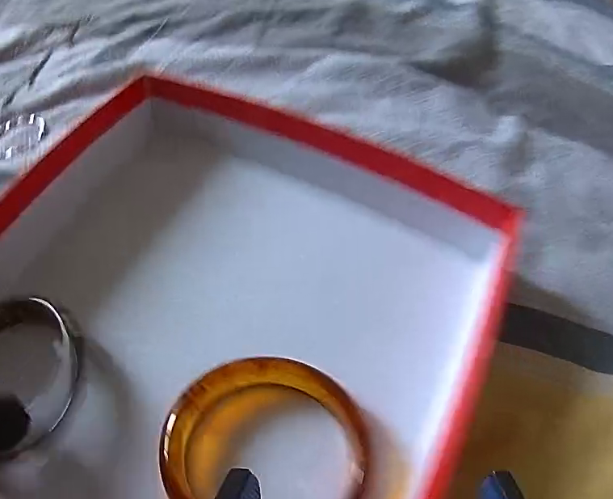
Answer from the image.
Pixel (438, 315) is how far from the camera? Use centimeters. It's roughly 21.5 cm from the lens.
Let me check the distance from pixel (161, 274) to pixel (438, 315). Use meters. Roughly 0.125 m in a straight line.
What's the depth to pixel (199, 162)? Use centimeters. It's about 26.4 cm away.
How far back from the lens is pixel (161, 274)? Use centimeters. About 21.7 cm from the camera.
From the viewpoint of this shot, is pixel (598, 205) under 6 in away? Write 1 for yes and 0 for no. 0
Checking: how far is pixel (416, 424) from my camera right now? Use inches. The camera is 7.1 in from pixel (416, 424).
